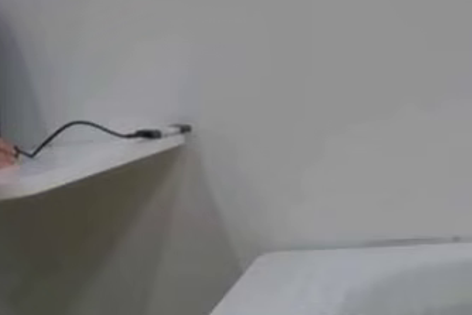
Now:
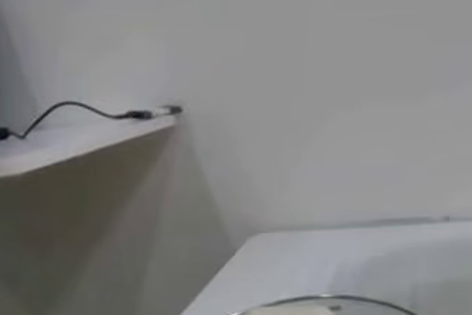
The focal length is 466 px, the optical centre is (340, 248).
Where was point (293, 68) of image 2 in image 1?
[303, 88]
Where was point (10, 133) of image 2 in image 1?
[20, 152]
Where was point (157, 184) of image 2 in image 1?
[165, 202]
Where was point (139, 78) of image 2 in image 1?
[149, 97]
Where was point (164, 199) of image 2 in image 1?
[172, 218]
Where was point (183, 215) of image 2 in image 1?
[190, 234]
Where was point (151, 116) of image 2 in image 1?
[161, 135]
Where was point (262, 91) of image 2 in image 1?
[272, 111]
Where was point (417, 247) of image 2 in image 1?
[428, 268]
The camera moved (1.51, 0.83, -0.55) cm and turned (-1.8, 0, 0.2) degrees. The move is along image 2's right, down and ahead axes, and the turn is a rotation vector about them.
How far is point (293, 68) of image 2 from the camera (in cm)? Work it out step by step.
Same point in image 1: (303, 88)
Lens distortion: small
Corrected for the turn = (303, 88) rotated by (1.8, 0, -0.2) degrees = (302, 72)
Shift in x = 302 - 293 = 9 px, too small to triangulate
Estimated depth ≈ 69.1 cm
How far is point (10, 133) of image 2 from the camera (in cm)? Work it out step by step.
Same point in image 1: (20, 152)
Lens distortion: too large to triangulate
Estimated depth ≈ 67.3 cm
